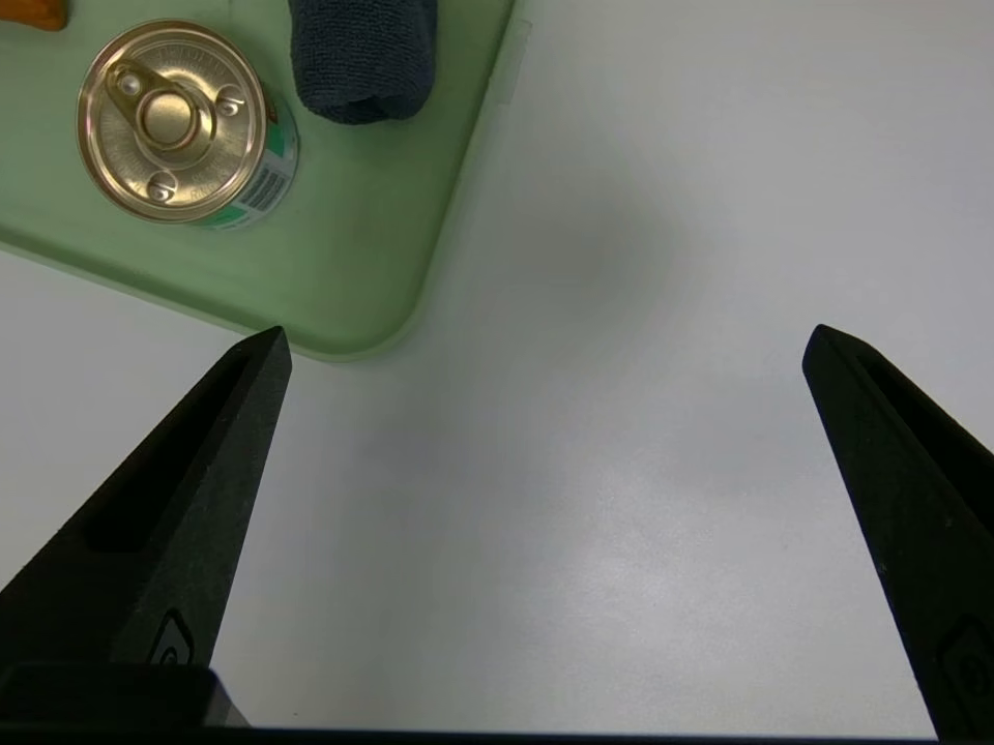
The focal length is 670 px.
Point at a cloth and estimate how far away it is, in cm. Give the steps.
Pixel: (363, 39)
Opposite edges: (292, 62), (434, 62)
Apparent size = 434 − 292 = 142 px
Physical size ≈ 4.5 cm
Depth = focal length × physical size / apparent size = 670 × 4.5 / 142 = 21.2 cm
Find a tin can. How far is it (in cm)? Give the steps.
Pixel: (184, 125)
Opposite edges: (107, 195), (255, 74)
Apparent size = √((255 − 107)² + (195 − 74)²) = 191 px
Physical size ≈ 6.4 cm
Depth = focal length × physical size / apparent size = 670 × 6.4 / 191 = 22.5 cm
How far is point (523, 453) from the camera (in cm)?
25.4
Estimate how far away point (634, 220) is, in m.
0.245
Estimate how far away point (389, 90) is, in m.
0.212
